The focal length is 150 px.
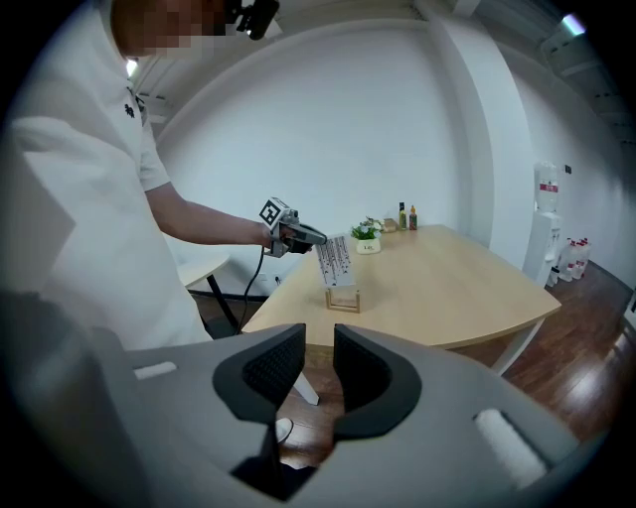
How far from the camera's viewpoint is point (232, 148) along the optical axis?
3.627 ft

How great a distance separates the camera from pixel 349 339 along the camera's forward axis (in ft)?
0.292

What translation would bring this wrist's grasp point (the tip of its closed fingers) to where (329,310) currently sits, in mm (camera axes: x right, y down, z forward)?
(38, 118, 324)

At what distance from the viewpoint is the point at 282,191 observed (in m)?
1.166

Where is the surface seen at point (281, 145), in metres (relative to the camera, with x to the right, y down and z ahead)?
(-0.293, -0.851, 1.020)

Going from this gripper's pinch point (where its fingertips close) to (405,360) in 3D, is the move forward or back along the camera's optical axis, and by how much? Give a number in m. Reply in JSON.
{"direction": "back", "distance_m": 0.049}

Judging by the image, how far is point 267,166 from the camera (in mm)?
1109

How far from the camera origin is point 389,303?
405 millimetres

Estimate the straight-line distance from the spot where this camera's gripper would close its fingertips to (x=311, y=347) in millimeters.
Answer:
288

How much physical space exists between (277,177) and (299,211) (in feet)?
1.121

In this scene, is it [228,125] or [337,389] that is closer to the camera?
[337,389]

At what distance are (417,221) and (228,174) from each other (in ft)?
5.596

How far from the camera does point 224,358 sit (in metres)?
0.054

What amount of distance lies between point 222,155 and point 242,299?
1.727 metres

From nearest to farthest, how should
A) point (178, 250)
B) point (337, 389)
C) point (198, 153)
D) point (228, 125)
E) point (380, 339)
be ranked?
point (380, 339) < point (337, 389) < point (228, 125) < point (198, 153) < point (178, 250)

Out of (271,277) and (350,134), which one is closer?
(350,134)

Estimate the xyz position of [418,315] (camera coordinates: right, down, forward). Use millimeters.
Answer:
(262, 163, 335)

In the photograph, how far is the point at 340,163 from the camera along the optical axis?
0.986m

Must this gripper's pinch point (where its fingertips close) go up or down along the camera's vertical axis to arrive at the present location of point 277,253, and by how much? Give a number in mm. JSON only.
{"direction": "up", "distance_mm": 51}

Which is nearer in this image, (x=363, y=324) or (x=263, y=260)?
(x=363, y=324)

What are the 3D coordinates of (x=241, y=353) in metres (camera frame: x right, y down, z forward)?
(-0.038, 0.049, 0.061)

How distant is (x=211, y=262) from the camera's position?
1174 millimetres

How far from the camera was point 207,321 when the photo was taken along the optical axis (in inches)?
59.99

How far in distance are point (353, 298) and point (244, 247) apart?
1.384 metres

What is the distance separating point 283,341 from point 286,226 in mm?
327

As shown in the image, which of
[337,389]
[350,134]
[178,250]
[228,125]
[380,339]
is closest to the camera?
[380,339]

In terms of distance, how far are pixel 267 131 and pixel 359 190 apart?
35.06 inches
